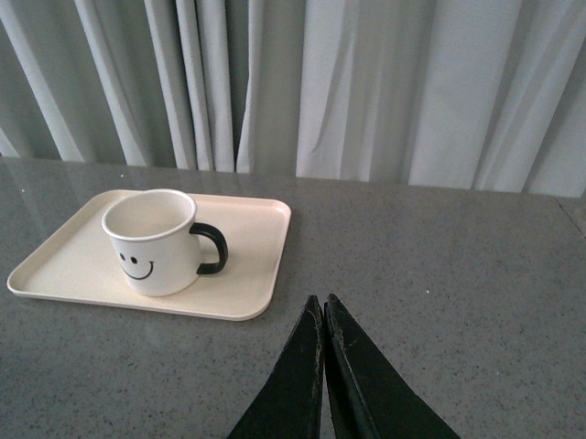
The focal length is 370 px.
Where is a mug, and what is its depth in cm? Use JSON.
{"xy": [163, 244], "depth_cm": 35.7}
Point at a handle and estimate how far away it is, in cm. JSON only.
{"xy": [202, 229], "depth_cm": 38.0}
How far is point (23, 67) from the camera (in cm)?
60.3
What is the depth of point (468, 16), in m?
0.44
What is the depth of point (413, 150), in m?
0.59
